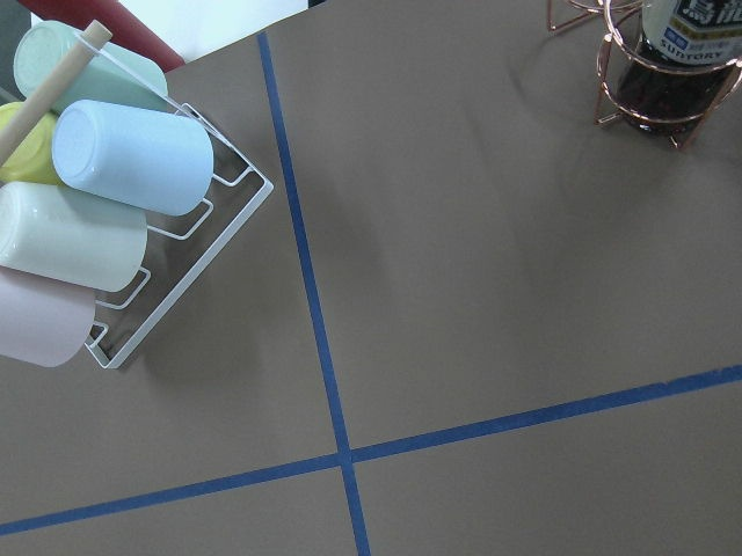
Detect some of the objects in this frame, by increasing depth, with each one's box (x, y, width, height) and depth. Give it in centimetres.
- dark glass bottle: [616, 0, 126, 134], 27.2 cm
- wooden stick: [0, 21, 112, 145], 34.3 cm
- white plastic cup: [0, 182, 147, 110], 36.4 cm
- white plastic cup: [14, 21, 153, 93], 36.5 cm
- yellow plastic cup: [0, 102, 64, 83], 36.6 cm
- white plastic cup: [52, 100, 161, 115], 36.7 cm
- white plastic cup: [0, 268, 95, 99], 38.1 cm
- copper wire bottle holder: [594, 0, 148, 149], 39.9 cm
- white wire cup rack: [78, 34, 196, 336], 49.4 cm

